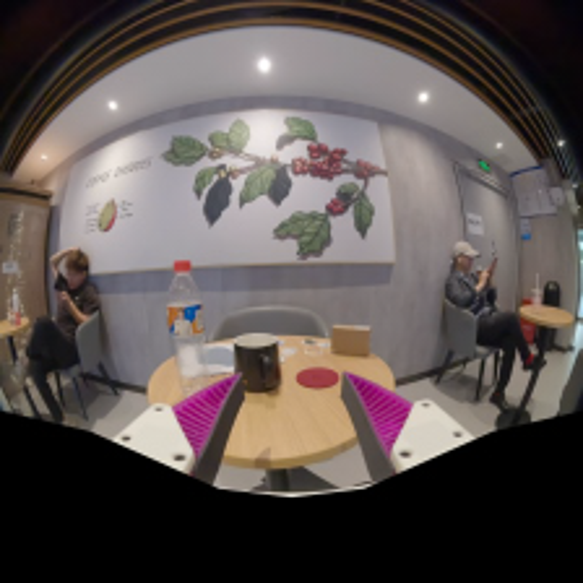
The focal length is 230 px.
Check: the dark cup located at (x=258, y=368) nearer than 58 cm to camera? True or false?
True.
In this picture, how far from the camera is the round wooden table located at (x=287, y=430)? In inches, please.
About 11.2 in.
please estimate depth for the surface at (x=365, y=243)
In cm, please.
About 153.7 cm.
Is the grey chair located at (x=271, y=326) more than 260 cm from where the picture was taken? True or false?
False.
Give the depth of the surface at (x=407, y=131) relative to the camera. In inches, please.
About 60.1 in.
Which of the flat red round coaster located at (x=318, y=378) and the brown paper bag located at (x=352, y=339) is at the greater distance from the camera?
The brown paper bag.
